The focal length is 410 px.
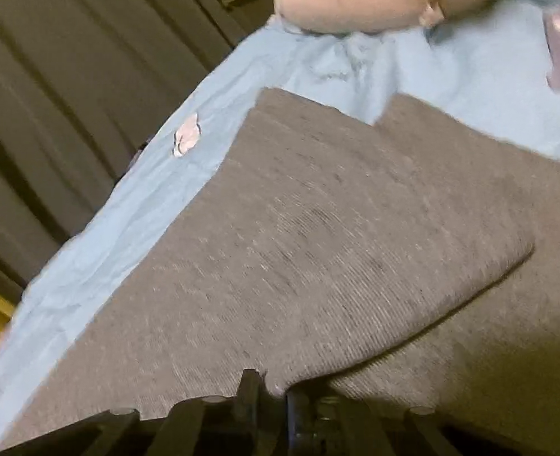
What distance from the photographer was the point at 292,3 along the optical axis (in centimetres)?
37.7

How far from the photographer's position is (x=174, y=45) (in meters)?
1.103

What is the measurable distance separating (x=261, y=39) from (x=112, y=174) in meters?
0.779

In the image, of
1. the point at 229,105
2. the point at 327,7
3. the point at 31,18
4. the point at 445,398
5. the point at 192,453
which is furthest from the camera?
the point at 31,18

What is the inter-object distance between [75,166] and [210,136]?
0.852m

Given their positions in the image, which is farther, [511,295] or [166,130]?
[166,130]

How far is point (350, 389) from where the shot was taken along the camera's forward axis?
4.96 inches

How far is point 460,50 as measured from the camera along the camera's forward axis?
0.247 m

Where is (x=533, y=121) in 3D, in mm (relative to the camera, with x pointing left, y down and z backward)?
(-128, -58, -182)

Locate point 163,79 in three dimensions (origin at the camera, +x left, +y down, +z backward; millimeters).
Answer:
(326, -430, -1121)

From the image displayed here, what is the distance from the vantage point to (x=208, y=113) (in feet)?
1.380

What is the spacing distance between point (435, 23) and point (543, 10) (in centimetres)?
8.4

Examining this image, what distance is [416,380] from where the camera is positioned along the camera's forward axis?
11.8 centimetres

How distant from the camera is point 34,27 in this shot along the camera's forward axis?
2.940 ft

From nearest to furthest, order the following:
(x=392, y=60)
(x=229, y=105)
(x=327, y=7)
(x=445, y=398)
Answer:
(x=445, y=398) → (x=392, y=60) → (x=327, y=7) → (x=229, y=105)

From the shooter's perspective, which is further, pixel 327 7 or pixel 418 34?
pixel 327 7

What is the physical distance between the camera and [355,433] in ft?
0.253

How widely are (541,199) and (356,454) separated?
0.422 ft

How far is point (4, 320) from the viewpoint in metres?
0.948

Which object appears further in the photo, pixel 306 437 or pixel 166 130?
pixel 166 130

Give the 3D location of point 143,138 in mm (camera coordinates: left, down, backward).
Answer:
(385, -262, -1139)

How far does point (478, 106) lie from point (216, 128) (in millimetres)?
240

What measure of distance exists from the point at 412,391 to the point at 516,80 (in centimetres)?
19.0
